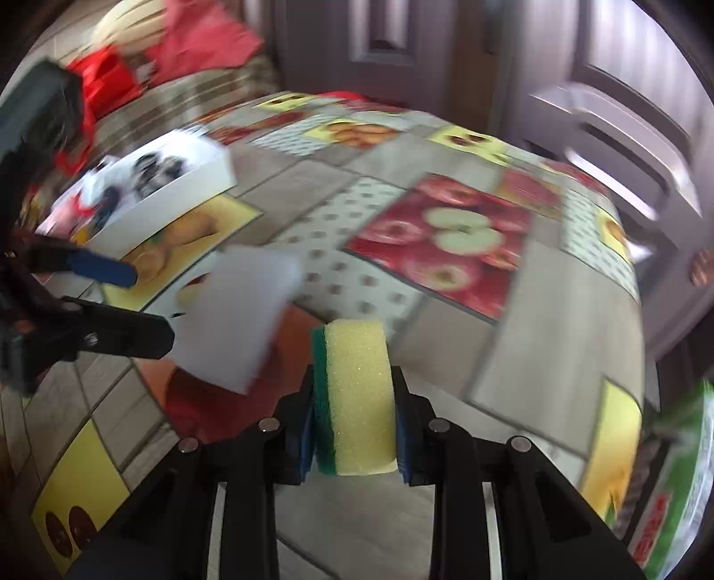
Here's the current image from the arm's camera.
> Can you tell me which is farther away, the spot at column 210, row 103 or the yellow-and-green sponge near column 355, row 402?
That would be the spot at column 210, row 103.
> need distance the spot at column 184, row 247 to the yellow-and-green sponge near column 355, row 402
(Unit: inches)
That's roughly 7.9 inches.
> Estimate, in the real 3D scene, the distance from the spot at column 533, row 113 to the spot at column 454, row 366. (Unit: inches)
It comes to 26.2 inches.
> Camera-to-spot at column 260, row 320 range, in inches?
Somewhere near 5.1 inches.
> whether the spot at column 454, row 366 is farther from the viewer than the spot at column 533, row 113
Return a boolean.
False
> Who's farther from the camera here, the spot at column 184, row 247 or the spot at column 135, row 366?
Looks like the spot at column 184, row 247.
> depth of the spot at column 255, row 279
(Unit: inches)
About 5.7 inches.
